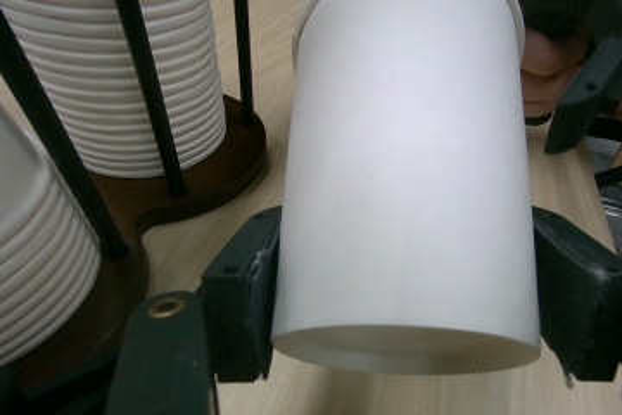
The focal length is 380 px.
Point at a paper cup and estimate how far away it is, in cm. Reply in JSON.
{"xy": [405, 298], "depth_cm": 5.8}
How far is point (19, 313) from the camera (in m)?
0.11
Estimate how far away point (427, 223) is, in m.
0.06
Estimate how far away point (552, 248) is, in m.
0.08
